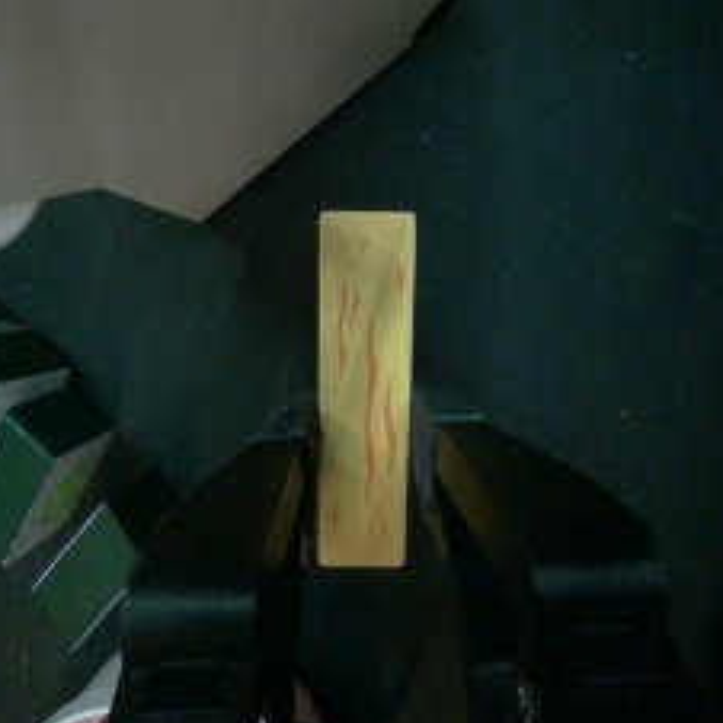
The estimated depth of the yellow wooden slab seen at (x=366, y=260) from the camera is 12.4 cm.
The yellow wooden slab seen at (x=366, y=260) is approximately 2.2 cm in width.
